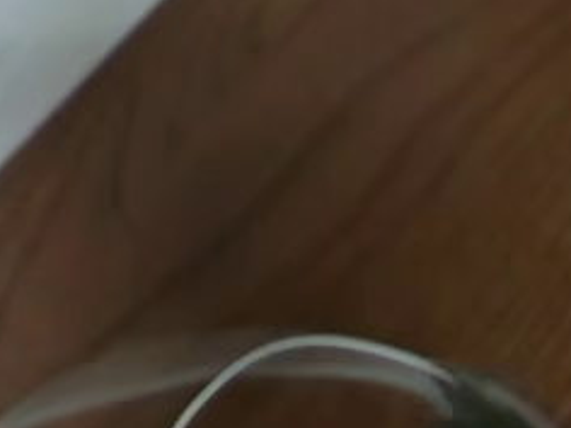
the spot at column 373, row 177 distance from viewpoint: 29.8 cm
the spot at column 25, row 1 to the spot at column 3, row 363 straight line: 14.3 cm
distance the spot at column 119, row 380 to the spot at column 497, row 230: 14.2 cm
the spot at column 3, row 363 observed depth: 29.4 cm
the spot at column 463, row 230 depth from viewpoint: 28.1 cm
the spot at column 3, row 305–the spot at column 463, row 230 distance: 17.8 cm
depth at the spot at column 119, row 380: 28.2 cm
